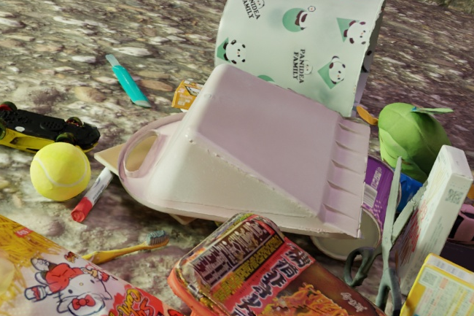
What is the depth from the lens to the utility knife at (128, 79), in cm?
111.2
